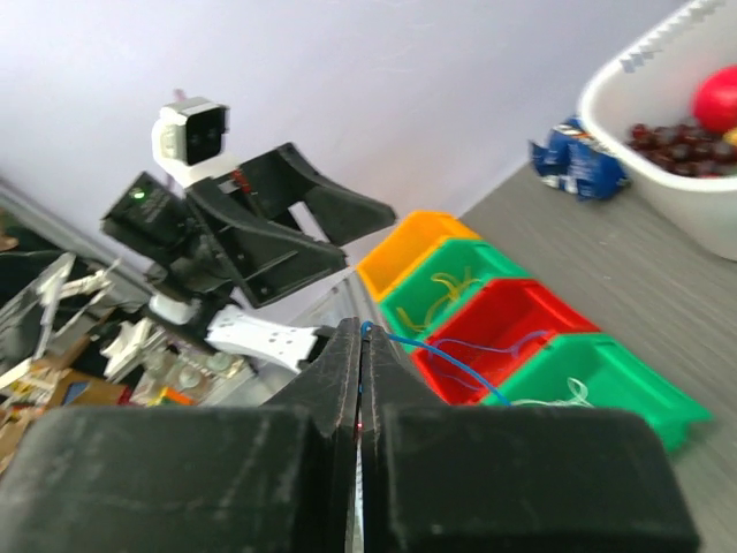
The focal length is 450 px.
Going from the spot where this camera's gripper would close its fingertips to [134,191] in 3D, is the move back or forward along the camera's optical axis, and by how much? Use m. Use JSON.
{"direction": "forward", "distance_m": 0.216}

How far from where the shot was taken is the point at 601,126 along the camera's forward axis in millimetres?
508

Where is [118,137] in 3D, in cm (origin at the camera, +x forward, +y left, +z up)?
(66.2, 37.4, 20.5)

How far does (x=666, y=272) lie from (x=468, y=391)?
25.7cm

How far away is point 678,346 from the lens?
44.0 centimetres

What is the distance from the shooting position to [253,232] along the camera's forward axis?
0.31m

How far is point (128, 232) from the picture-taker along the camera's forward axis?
0.38 metres

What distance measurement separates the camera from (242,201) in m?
0.36

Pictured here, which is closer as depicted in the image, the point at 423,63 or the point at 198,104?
the point at 198,104

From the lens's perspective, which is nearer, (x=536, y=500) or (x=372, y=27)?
(x=536, y=500)

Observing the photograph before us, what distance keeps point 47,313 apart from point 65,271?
0.07 m

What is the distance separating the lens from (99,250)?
728 mm

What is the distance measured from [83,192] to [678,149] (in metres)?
0.81

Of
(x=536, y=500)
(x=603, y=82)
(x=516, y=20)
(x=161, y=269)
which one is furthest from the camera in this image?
(x=516, y=20)

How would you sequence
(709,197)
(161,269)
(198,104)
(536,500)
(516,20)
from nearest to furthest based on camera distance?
(536,500) < (198,104) < (709,197) < (161,269) < (516,20)

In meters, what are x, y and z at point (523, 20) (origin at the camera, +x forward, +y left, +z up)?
(0.698, -0.239, 0.400)

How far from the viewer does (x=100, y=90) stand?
0.62 m

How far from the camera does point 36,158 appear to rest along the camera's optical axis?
65.1 cm

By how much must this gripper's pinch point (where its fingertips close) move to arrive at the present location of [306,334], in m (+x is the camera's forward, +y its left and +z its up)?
(0.429, 0.078, -0.057)

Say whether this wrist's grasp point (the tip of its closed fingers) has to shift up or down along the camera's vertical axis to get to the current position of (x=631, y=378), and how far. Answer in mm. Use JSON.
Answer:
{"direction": "down", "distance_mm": 76}

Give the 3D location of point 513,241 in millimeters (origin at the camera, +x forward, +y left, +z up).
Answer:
(670, -212, 52)

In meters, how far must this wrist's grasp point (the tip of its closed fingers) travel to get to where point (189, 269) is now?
0.31

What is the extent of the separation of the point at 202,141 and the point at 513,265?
0.41 m

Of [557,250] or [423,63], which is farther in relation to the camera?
[423,63]

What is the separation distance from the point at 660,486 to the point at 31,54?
782 millimetres

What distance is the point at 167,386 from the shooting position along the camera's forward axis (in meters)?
0.96

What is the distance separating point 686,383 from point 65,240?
2.757 feet
